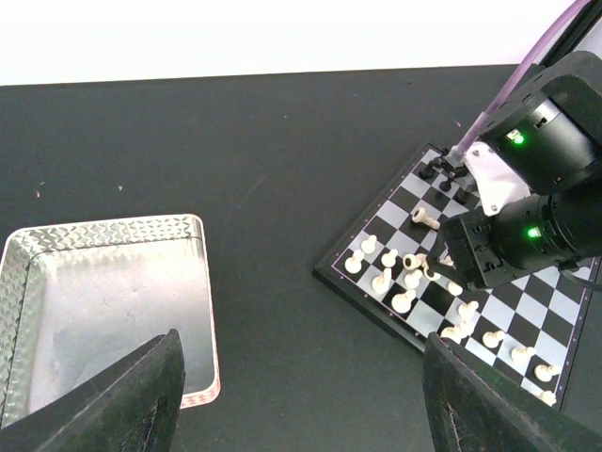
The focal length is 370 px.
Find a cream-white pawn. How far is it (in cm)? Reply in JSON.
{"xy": [544, 372], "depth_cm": 36.7}
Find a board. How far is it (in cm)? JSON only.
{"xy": [540, 310], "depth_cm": 41.4}
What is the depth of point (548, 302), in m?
0.421
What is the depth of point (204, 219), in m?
0.426
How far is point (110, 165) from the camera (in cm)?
44.7
